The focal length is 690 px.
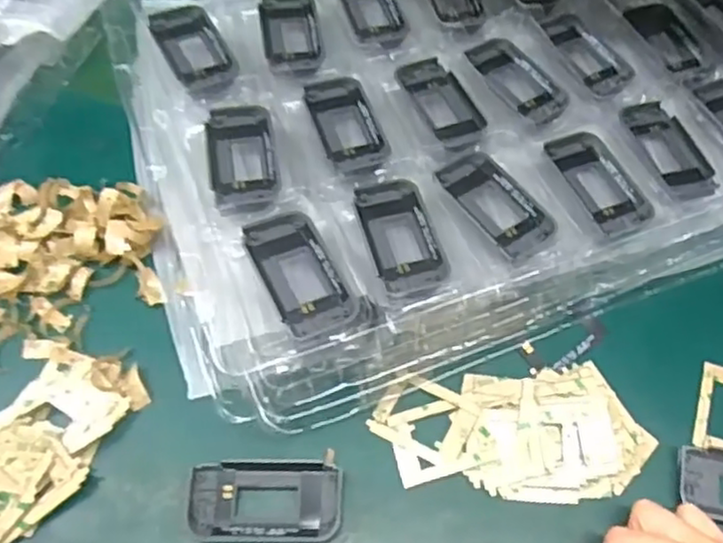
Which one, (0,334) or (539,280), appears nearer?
(539,280)

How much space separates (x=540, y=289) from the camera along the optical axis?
37.3 centimetres

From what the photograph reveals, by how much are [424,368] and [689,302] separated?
17.3 centimetres

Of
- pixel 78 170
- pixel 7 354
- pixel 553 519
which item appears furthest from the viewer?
pixel 78 170

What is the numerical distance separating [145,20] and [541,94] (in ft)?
0.852

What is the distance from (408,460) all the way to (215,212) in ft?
0.553

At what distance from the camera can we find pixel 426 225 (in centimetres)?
37.3

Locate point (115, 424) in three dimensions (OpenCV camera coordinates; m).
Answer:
(-0.127, 0.080, 0.380)

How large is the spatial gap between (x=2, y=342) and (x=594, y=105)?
37.5cm

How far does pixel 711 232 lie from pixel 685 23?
186 millimetres

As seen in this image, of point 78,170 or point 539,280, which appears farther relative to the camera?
point 78,170

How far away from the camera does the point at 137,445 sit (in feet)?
1.252

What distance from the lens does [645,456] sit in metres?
0.359

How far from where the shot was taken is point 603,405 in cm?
36.7

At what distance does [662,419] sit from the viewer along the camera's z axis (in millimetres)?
372

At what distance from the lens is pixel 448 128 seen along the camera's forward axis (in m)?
0.417

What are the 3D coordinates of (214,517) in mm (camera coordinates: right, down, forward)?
(-72, 122, 355)

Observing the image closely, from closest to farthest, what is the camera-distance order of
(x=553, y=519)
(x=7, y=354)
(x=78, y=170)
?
(x=553, y=519), (x=7, y=354), (x=78, y=170)

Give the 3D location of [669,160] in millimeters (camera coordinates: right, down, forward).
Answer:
(191, -69, 406)

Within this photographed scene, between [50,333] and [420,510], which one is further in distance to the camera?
[50,333]

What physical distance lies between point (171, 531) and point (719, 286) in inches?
13.63

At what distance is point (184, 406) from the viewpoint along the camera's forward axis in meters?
0.388

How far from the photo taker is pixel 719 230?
389 mm
